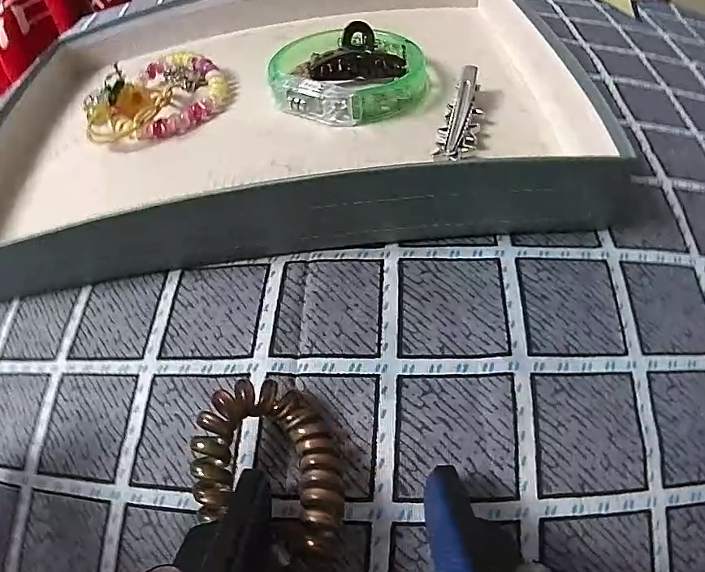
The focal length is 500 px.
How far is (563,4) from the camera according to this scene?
302 mm

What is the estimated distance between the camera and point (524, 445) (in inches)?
5.01

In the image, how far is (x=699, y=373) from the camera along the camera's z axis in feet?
0.436

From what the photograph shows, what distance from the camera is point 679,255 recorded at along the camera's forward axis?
161mm

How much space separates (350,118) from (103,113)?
0.129 meters

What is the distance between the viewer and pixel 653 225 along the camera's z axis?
0.558ft

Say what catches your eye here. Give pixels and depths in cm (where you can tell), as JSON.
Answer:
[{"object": "green translucent bangle", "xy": [350, 80]}, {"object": "grey tray", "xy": [277, 226], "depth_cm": 16.3}, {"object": "brown spiral hair tie", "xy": [277, 478]}, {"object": "silver hair clip", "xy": [460, 125], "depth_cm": 19.6}]

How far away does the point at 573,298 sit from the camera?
0.153m

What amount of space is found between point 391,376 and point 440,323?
0.024 m

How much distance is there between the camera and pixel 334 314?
15.8 cm

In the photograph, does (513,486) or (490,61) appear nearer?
(513,486)

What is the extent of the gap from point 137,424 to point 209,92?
16.9cm

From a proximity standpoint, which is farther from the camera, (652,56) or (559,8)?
(559,8)

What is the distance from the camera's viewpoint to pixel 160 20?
285mm

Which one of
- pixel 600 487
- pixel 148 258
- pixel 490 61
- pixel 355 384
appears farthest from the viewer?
pixel 490 61

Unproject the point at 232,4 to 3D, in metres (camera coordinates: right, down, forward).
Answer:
(-0.076, -0.187, 0.283)

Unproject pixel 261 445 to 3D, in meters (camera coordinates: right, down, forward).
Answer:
(-0.026, 0.045, 0.135)

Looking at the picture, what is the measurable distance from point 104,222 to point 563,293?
6.02 inches
